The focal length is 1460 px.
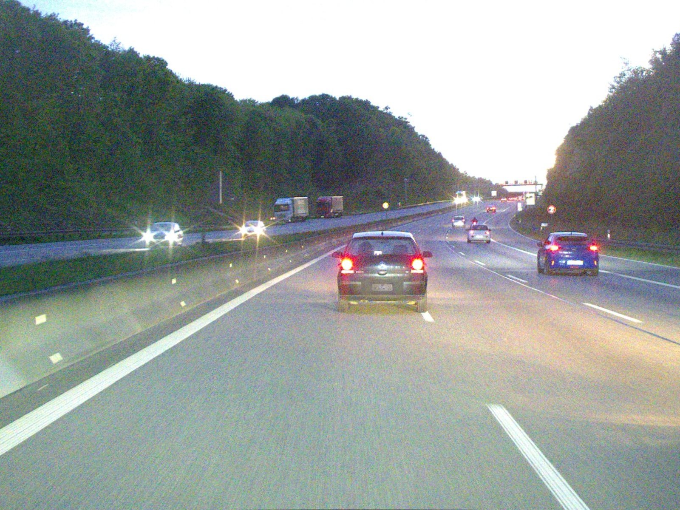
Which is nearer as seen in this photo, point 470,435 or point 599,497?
point 599,497

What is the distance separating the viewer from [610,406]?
12468mm

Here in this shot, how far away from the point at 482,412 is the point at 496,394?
1.35 meters

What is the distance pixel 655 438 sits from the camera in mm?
10676

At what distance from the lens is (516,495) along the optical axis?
8.28 m

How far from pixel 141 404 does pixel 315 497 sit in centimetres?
433

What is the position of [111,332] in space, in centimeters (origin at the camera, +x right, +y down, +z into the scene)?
(-280, 94, 1784)

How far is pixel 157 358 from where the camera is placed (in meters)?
16.4

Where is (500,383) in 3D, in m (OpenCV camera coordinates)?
(1.57, 1.25, 14.27)

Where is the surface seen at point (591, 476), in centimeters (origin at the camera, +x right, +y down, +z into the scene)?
(155, 135, 896)

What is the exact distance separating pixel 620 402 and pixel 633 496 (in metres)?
4.59

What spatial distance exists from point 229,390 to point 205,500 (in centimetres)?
531

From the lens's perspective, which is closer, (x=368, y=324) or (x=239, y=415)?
(x=239, y=415)

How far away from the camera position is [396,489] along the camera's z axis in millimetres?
8519

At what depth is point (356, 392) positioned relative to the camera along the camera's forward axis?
13425mm

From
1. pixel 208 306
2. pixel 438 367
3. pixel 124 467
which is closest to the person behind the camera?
pixel 124 467

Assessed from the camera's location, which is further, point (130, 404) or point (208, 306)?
point (208, 306)

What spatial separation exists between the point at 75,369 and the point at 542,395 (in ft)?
15.9

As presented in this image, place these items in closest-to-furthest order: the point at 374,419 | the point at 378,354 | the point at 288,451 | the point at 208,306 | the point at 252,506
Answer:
the point at 252,506 → the point at 288,451 → the point at 374,419 → the point at 378,354 → the point at 208,306

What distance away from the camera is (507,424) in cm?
1124

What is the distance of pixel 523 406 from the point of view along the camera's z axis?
12.4m

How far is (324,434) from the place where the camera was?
35.1 ft

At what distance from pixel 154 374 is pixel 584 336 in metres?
7.81
